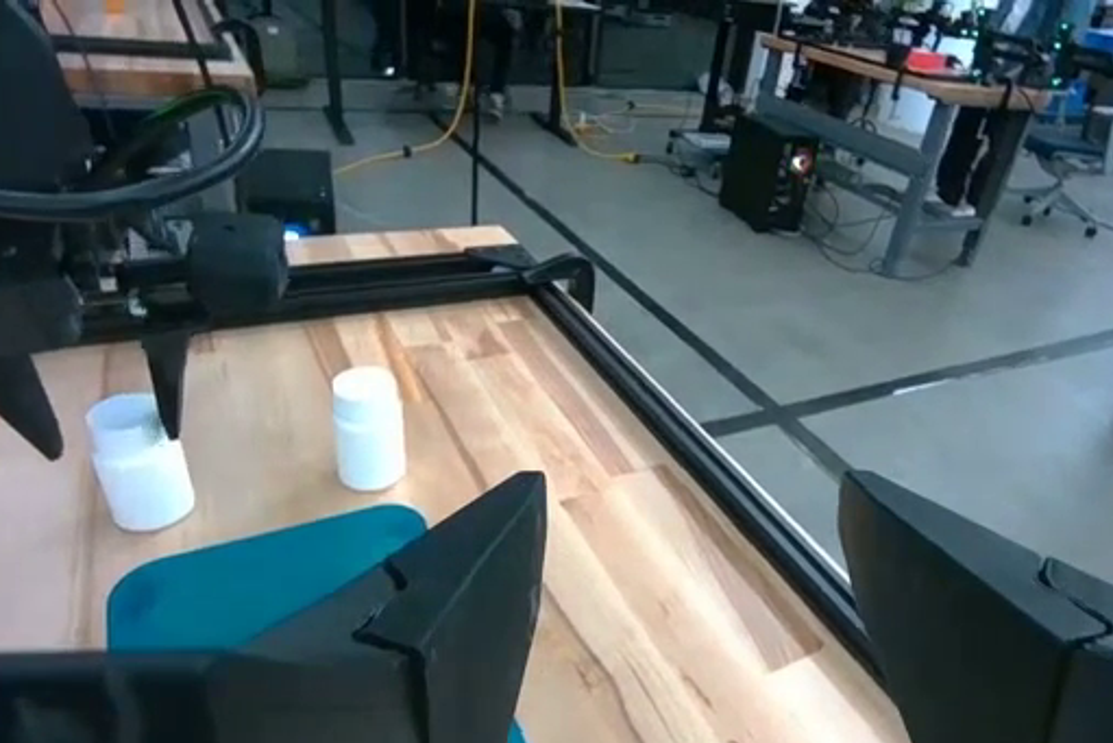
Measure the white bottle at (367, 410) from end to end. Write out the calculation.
Physical size ~ 7.8 cm
Edges: (364, 366), (373, 490)
Size in the image = sqrt((373 - 364)**2 + (490 - 366)**2) = 124 px
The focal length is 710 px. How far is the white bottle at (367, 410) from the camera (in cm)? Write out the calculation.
Depth = focal length * physical size / size in the image = 710 * 7.8 / 124 = 44.7 cm
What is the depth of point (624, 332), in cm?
255.2
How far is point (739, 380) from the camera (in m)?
2.37
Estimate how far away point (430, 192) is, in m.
3.46
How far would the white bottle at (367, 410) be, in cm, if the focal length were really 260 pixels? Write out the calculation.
Depth = focal length * physical size / size in the image = 260 * 7.8 / 124 = 16.4 cm
